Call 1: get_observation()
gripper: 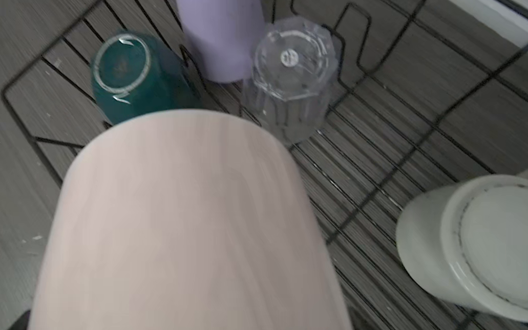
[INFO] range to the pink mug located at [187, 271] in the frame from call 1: 6.3 centimeters
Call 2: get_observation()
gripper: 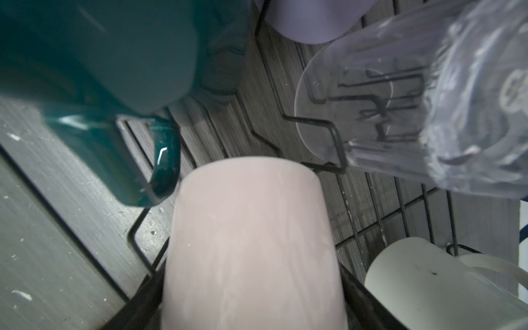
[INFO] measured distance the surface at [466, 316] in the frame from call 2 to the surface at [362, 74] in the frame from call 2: 16.6 centimeters
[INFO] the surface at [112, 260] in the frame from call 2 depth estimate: 17.0 centimeters
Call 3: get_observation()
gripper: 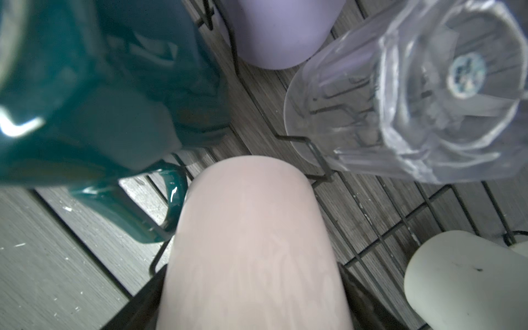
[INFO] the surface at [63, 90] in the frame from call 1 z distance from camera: 38.5 centimeters
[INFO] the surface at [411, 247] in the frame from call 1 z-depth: 29.8 centimeters
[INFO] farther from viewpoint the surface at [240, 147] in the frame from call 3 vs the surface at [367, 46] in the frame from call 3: the surface at [240, 147] in the frame from call 3
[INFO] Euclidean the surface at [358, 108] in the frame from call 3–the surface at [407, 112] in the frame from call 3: 1.6 centimeters
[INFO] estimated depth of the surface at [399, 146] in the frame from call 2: 7.1 centimeters
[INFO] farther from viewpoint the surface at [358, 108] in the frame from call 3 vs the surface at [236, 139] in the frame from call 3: the surface at [236, 139] in the frame from call 3
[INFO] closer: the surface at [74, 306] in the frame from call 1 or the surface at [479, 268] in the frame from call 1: the surface at [74, 306] in the frame from call 1
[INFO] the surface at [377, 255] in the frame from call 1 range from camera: 35.3 centimeters
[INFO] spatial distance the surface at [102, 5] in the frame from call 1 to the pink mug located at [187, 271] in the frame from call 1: 45.5 centimeters
